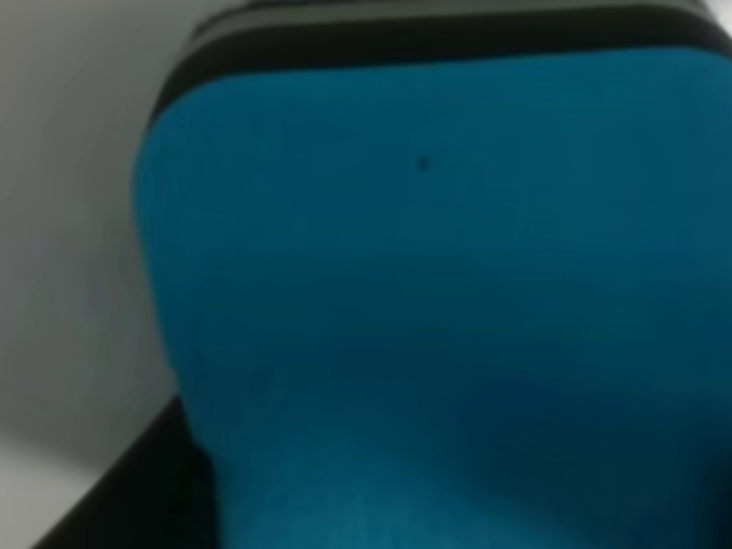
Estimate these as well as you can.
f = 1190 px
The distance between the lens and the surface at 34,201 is 13 centimetres.
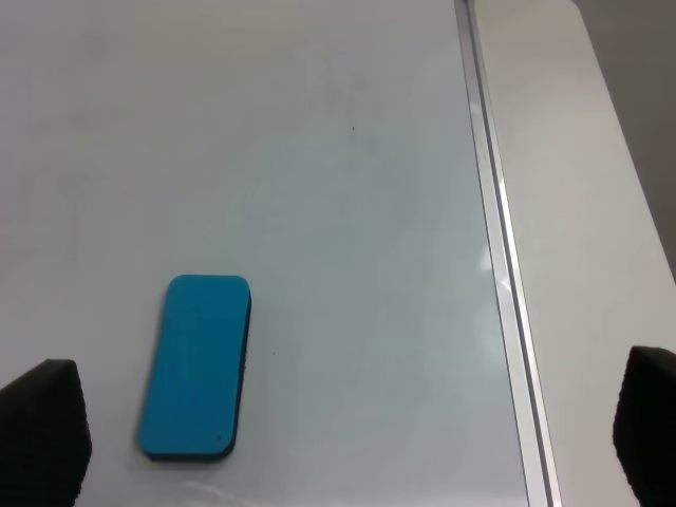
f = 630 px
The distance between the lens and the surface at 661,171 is 91 centimetres.
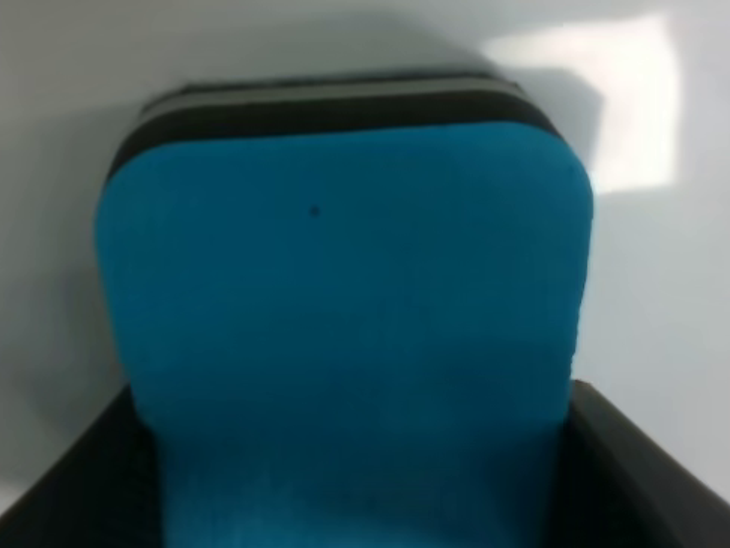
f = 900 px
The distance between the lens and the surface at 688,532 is 11 centimetres.
